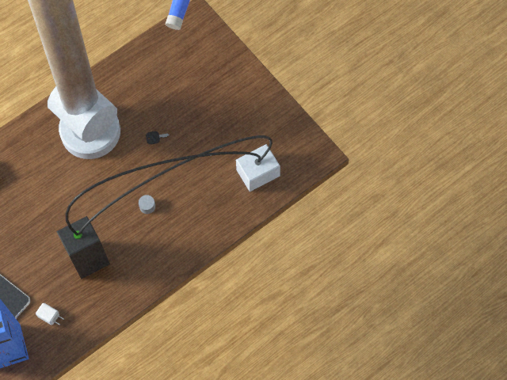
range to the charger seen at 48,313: 2.05 metres
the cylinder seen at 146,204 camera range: 2.13 metres
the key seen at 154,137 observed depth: 2.21 metres
